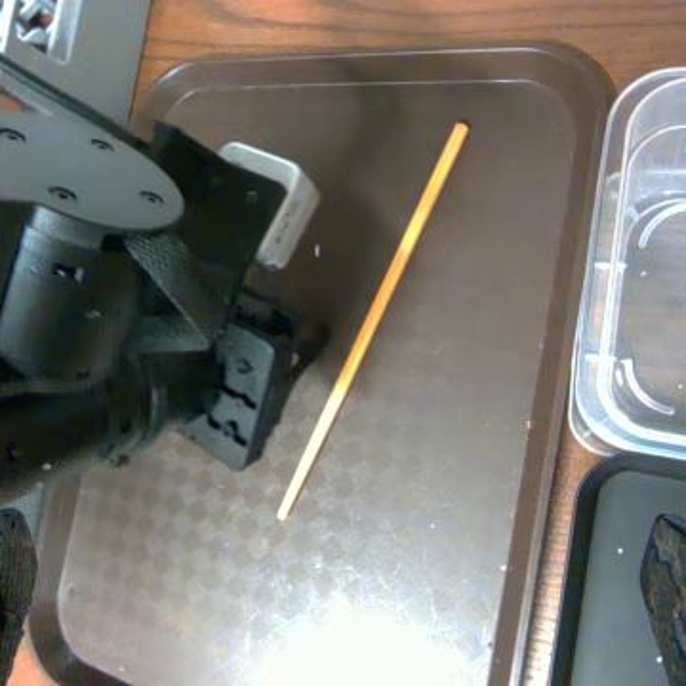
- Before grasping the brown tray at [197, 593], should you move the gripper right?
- No
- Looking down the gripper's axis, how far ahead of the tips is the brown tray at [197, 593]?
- About 192 mm
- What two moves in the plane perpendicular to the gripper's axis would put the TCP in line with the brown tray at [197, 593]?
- Left by 78 mm; down by 211 mm
